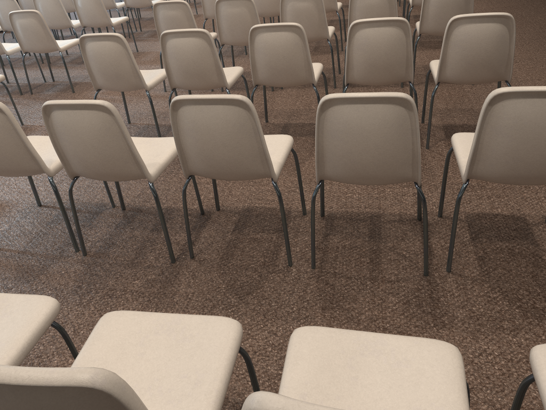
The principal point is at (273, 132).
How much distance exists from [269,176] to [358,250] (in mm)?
605

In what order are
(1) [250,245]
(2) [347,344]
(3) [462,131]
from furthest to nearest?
1. (3) [462,131]
2. (1) [250,245]
3. (2) [347,344]

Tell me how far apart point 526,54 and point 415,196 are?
2.88 meters

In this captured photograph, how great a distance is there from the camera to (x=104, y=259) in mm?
2405

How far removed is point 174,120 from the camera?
198cm

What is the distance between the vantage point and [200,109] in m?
1.88

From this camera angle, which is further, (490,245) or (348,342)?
(490,245)

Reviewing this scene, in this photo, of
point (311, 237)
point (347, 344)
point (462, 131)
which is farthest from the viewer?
point (462, 131)

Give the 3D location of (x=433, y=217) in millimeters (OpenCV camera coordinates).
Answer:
(842, 445, 2455)

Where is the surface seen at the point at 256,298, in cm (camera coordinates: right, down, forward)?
(-7, 73, 206)

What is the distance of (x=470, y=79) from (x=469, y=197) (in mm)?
752

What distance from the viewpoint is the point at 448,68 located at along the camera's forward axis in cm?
287

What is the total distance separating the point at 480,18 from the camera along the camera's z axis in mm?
2648

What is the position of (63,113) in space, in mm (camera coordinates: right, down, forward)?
(-893, -82, 1994)

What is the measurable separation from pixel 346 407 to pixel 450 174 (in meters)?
1.96

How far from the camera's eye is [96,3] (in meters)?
5.63

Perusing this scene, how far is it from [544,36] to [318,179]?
14.5 feet

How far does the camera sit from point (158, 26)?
4.40 m

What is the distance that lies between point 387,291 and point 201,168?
0.97 metres

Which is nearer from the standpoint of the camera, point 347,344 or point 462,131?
point 347,344

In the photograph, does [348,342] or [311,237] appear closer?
[348,342]

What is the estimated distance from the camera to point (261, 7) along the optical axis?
17.5 feet

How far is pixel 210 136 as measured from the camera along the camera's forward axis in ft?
6.33
